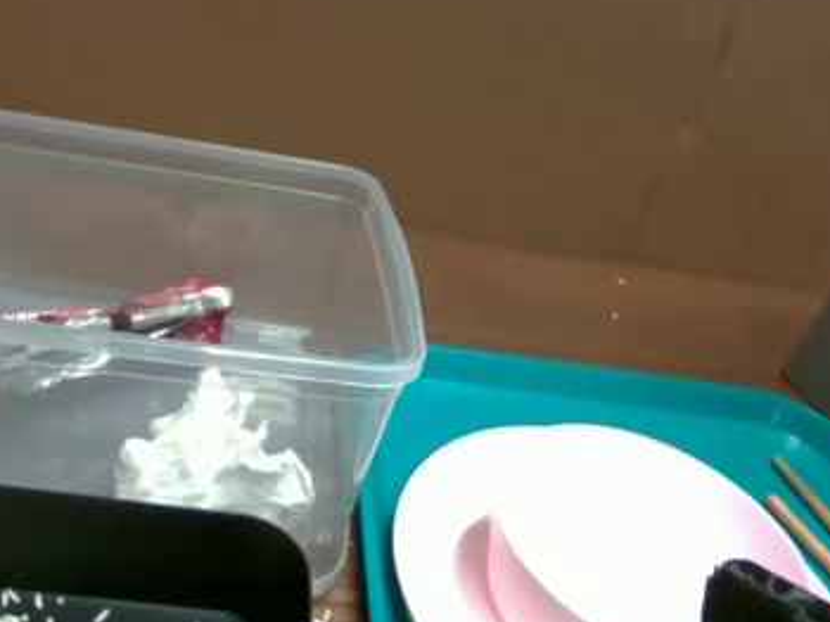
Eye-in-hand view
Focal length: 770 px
Along the tool's pointing axis, how far past the tip is the bowl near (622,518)? In mm, please. 191 mm along the approach axis.
Looking at the image, is the bowl situated on the gripper's left or right? I'm going with right.
sideways offset the teal serving tray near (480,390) vs gripper
In mm, please. For the teal serving tray: 82 mm to the right.
